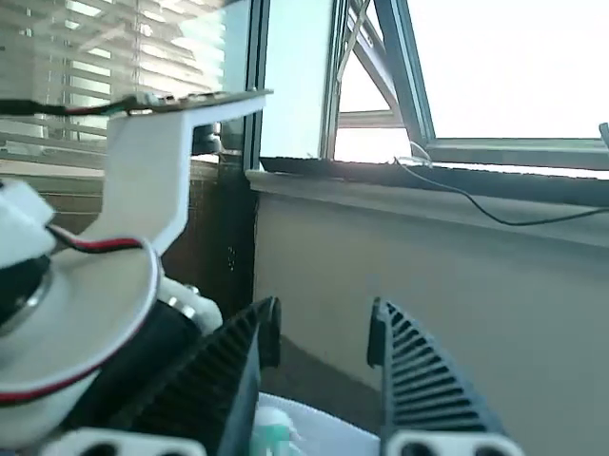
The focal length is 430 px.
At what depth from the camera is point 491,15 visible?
2.416 ft

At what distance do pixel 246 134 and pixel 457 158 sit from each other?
0.436 m

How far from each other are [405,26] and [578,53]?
342 millimetres

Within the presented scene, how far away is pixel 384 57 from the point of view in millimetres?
1017

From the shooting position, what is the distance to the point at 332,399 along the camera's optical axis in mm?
525

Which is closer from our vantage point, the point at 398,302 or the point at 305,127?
the point at 398,302

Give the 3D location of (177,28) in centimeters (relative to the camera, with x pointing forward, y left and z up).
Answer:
(64.1, 20.5, 29.9)

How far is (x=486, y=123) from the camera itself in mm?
838

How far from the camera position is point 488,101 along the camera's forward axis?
81.5 cm

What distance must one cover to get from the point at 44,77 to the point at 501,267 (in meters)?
0.581

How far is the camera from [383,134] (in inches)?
47.34

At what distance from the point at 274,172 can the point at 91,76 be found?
10.72 inches

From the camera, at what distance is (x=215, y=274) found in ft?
2.298

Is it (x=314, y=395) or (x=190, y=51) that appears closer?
(x=314, y=395)

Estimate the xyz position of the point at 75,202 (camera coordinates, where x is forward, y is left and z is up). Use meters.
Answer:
(0.585, 0.325, 0.035)

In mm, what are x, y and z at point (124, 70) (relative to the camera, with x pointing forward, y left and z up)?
(601, 267, 220)

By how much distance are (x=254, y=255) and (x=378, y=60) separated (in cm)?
60.1

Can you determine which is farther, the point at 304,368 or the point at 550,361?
the point at 304,368

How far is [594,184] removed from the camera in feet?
1.077

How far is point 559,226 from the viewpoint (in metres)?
0.343

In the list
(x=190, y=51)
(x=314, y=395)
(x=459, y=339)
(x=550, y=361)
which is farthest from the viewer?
(x=190, y=51)

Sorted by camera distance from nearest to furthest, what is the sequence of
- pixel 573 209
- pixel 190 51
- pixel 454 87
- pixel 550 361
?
pixel 573 209
pixel 550 361
pixel 190 51
pixel 454 87

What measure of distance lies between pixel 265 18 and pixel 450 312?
551 mm
